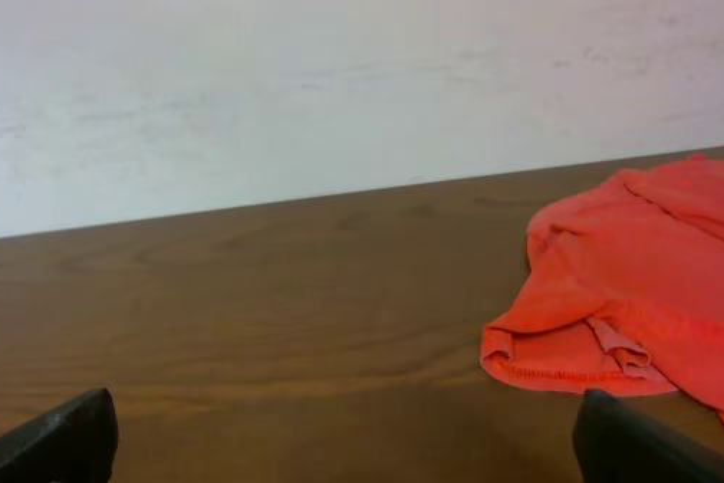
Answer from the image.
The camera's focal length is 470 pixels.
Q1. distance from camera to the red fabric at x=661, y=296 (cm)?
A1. 33.4

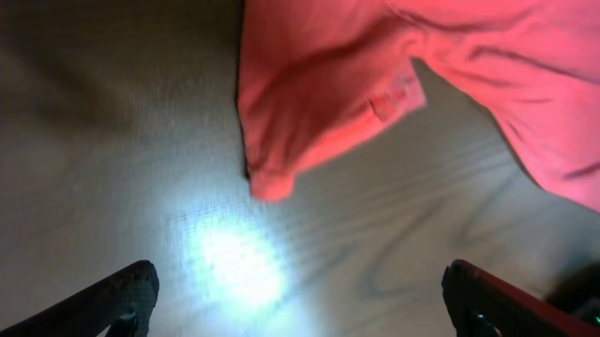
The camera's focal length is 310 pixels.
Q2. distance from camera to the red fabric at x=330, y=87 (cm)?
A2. 14.9

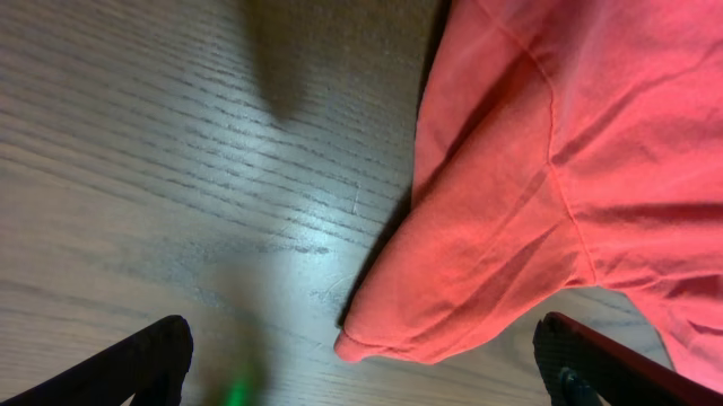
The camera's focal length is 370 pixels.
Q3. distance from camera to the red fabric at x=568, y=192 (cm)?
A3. 18.1

